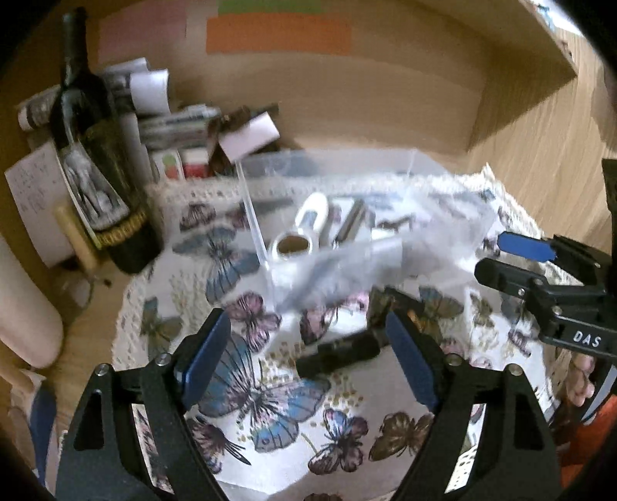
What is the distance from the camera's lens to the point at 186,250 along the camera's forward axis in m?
0.222

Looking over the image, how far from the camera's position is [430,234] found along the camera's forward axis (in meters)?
0.177

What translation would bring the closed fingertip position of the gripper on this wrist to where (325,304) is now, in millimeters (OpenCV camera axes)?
(14, 12, 68)

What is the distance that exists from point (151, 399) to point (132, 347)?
0.500 feet

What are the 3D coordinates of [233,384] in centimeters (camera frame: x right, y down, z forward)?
(-5.4, 9.8, 14.5)

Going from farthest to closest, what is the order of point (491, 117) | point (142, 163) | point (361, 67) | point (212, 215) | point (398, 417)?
point (491, 117), point (361, 67), point (212, 215), point (142, 163), point (398, 417)

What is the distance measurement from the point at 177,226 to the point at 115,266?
0.315 feet

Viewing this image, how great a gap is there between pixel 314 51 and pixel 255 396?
405mm

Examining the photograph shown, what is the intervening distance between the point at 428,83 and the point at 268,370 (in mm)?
480

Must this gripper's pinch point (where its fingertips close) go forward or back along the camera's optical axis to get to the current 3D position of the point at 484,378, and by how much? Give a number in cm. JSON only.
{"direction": "back", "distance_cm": 7.4}

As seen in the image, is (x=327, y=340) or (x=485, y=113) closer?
(x=327, y=340)

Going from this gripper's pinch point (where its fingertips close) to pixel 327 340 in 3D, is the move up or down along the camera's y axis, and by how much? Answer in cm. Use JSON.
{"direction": "down", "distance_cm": 3.7}

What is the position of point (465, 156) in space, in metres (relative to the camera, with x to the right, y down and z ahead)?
(0.358, -0.212, 0.425)

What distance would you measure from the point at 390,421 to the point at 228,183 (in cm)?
28.7

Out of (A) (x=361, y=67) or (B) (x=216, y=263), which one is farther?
(A) (x=361, y=67)

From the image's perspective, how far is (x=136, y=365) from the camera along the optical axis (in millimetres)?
138

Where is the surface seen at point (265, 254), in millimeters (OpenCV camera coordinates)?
(-26, 4, 140)

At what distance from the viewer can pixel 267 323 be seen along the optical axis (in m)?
0.183

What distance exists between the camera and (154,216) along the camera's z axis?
0.778 feet

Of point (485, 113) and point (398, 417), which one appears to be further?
point (485, 113)

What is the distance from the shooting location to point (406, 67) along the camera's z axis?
0.927 ft

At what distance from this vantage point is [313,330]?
0.597 ft

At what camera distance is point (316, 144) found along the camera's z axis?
1.192 feet

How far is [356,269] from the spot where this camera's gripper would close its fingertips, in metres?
0.059

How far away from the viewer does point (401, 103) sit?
332 mm

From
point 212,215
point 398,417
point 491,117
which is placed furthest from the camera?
point 491,117

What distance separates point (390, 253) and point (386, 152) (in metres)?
0.184
